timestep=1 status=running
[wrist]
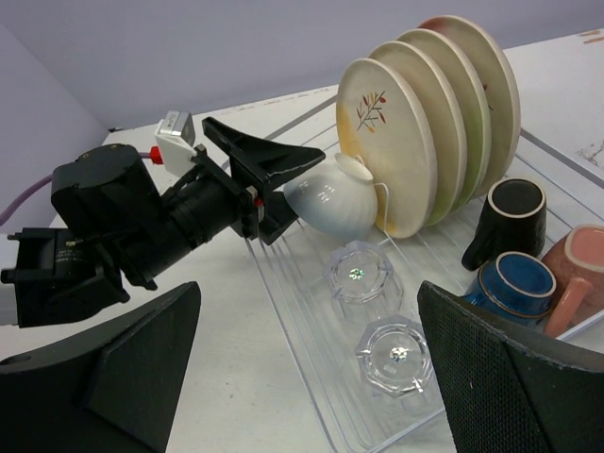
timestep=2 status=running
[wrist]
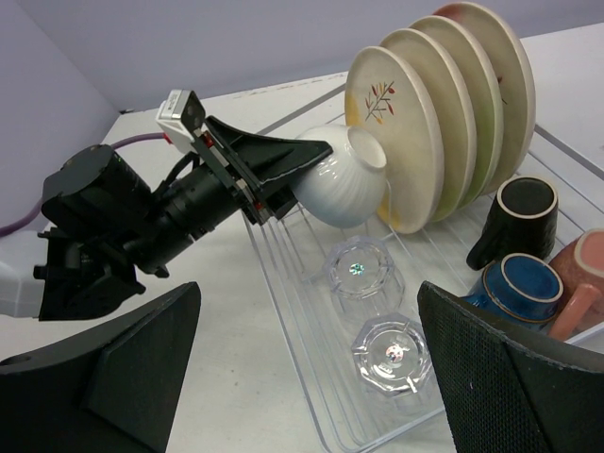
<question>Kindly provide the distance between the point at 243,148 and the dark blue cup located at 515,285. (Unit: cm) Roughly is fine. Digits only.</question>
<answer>27</answer>
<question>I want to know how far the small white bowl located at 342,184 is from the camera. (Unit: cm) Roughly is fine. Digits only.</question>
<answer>35</answer>
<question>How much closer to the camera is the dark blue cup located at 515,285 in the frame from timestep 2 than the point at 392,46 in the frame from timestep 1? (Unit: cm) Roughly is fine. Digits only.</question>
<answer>8</answer>
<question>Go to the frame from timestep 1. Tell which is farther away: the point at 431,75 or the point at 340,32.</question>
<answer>point at 340,32</answer>
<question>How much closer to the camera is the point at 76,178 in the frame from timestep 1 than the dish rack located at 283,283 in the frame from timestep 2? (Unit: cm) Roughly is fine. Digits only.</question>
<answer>22</answer>
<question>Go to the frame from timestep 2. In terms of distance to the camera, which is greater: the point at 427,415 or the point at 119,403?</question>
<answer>point at 427,415</answer>
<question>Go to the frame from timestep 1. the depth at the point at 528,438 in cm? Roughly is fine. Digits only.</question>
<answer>7</answer>
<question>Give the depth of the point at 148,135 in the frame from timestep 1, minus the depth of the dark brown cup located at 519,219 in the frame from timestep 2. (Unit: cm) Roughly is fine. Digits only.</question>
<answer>56</answer>
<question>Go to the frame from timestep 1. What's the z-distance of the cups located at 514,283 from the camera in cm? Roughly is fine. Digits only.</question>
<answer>31</answer>
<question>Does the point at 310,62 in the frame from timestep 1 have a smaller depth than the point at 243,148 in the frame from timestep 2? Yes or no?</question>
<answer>No</answer>
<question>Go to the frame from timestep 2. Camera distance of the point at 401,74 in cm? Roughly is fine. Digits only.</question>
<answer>35</answer>
